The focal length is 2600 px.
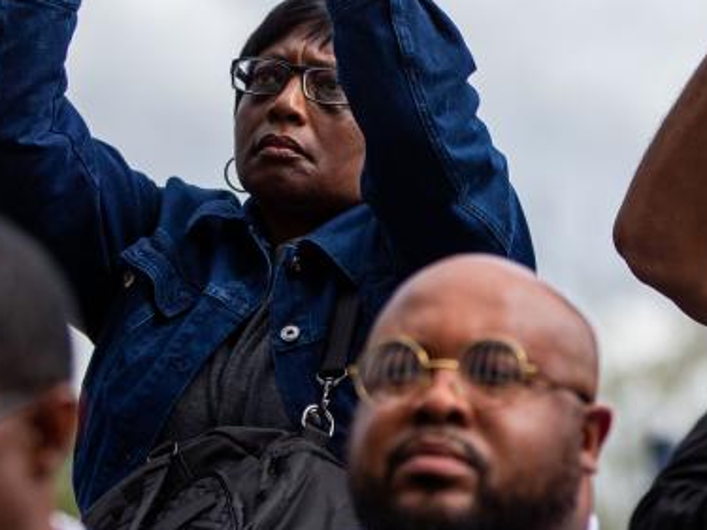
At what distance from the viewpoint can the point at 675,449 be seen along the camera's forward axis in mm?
5974

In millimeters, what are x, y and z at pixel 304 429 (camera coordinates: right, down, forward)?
(-95, 319, 5082)

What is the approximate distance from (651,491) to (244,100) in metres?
1.26

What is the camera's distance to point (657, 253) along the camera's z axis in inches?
182

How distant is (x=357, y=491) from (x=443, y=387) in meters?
0.23

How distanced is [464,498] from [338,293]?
1.04 meters

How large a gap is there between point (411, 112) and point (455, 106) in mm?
138

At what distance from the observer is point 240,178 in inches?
226

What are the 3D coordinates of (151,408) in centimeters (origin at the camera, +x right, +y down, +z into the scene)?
(-40, 28, 521)

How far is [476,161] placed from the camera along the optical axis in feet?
17.1

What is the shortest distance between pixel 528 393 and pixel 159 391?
1.03m

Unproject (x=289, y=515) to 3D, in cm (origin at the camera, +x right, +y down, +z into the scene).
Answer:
(-12, 47, 486)

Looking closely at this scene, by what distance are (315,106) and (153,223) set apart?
43 centimetres

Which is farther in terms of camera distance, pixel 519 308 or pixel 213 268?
pixel 213 268

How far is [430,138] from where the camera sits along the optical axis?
512cm

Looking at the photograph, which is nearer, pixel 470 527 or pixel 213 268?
pixel 470 527

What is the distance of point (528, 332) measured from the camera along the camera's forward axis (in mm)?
4499

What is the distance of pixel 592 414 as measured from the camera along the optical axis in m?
4.60

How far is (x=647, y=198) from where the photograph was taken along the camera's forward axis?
4612 millimetres

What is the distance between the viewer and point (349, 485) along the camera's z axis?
4.48m

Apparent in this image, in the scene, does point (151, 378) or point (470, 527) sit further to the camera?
point (151, 378)
